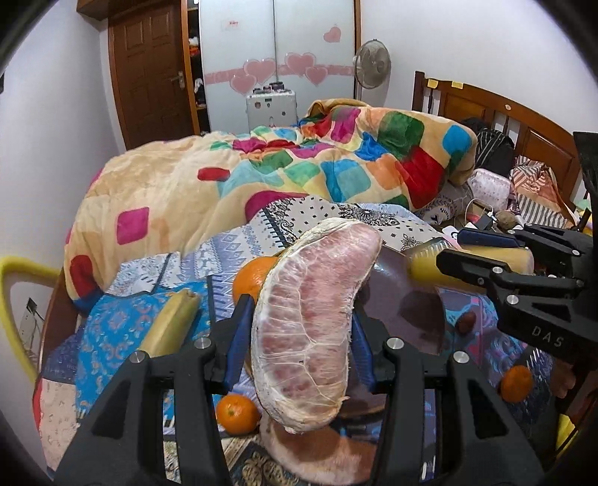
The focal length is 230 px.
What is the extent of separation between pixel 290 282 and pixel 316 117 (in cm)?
108.4

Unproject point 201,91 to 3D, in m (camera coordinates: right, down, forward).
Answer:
(-0.816, -1.237, 1.484)

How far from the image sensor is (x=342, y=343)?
0.094 meters

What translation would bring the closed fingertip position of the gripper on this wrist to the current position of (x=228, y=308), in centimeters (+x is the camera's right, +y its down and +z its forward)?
(-7.4, 3.6, 9.5)

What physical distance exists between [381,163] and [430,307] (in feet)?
1.519

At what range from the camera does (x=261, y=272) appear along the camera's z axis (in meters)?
0.178

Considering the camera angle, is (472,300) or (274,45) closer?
(472,300)

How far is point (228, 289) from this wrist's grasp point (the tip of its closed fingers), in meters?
0.142

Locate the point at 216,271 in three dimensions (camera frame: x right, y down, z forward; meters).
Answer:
(-0.137, 0.050, 0.359)

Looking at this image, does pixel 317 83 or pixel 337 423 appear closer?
pixel 337 423

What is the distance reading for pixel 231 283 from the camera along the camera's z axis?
0.831ft

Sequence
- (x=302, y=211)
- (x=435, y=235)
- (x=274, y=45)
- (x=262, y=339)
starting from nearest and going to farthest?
1. (x=262, y=339)
2. (x=435, y=235)
3. (x=302, y=211)
4. (x=274, y=45)

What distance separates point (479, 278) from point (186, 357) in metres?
0.151

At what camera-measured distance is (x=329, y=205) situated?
1.287 ft

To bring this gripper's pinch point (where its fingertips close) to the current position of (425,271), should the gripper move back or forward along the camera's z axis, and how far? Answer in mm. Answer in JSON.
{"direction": "forward", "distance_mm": 26}

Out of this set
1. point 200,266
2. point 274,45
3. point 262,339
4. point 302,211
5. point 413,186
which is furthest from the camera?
point 274,45

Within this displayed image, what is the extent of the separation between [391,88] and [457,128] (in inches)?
56.11

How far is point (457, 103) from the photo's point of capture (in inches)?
38.12

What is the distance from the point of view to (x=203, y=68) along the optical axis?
1.348 m

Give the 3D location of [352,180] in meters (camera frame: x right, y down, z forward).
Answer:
(0.125, -0.146, 0.530)

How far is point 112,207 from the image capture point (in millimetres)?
423

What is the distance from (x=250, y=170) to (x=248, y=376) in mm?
433

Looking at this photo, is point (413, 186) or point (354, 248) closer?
point (354, 248)

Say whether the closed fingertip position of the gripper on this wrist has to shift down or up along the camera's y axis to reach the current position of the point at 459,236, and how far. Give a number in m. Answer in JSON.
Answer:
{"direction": "up", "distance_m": 0.039}

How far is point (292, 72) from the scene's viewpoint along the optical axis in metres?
1.591

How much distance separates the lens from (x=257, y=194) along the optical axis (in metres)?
0.411

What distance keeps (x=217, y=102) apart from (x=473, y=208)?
1.916 metres
